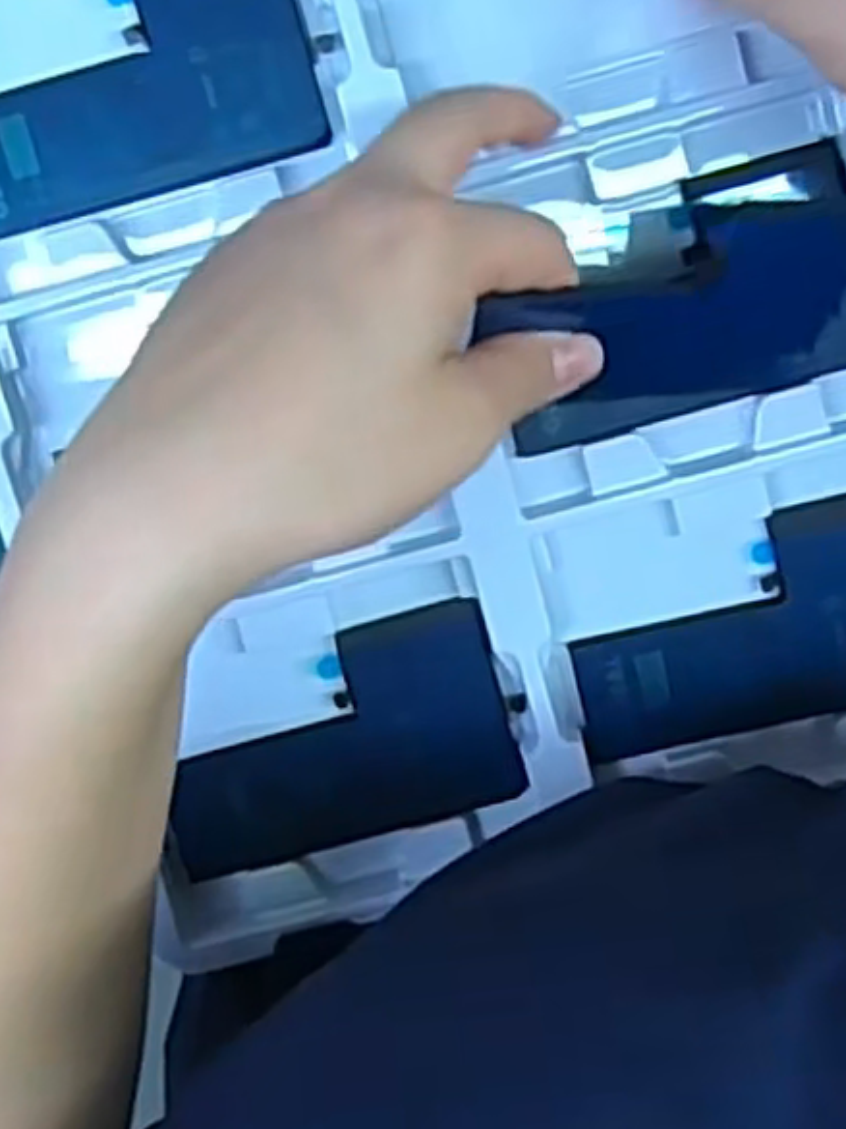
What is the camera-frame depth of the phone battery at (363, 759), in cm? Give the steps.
Edges: (168, 840), (518, 741)
Physical size parallel to the image plane ≈ 11.2 cm
Apparent size = √((518 − 168)² + (840 − 741)²) = 364 px
Focal length ≈ 1240 px
Depth = focal length × physical size ÷ apparent size = 1240 × 11.2 ÷ 364 = 38.2 cm
